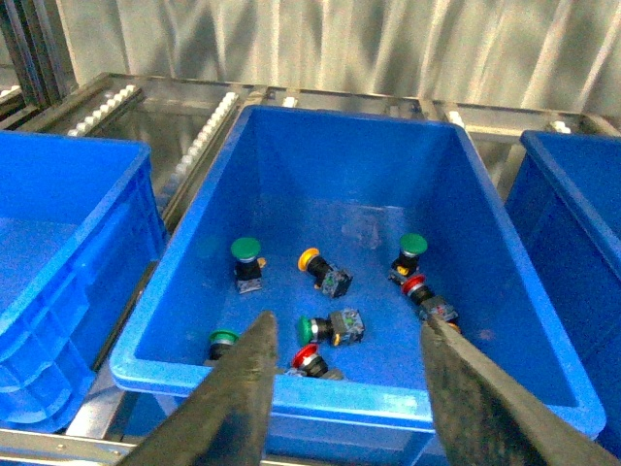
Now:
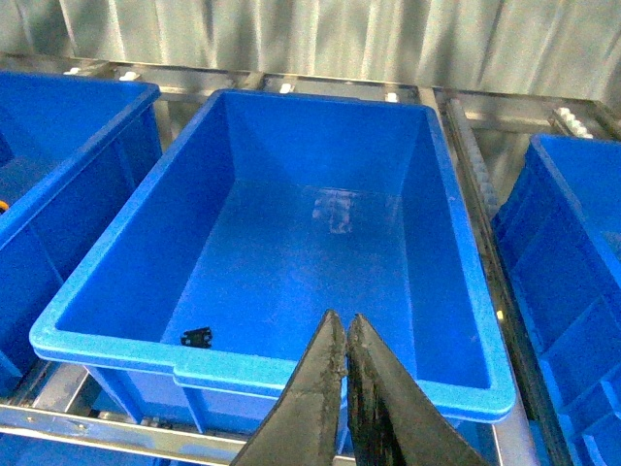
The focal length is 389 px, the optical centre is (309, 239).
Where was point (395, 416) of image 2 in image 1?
on the gripper
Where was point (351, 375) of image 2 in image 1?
on the gripper
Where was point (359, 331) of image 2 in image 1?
on the gripper
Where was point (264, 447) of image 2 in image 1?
on the gripper
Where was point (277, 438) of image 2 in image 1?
on the gripper
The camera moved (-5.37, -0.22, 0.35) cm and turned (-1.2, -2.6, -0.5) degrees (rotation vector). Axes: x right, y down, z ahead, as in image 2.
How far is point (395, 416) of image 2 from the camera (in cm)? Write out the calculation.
In image 1: it moves with the camera, so can't triangulate
Depth: about 6.6 cm
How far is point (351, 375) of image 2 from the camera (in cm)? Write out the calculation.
In image 1: it moves with the camera, so can't triangulate
Depth: about 8.3 cm
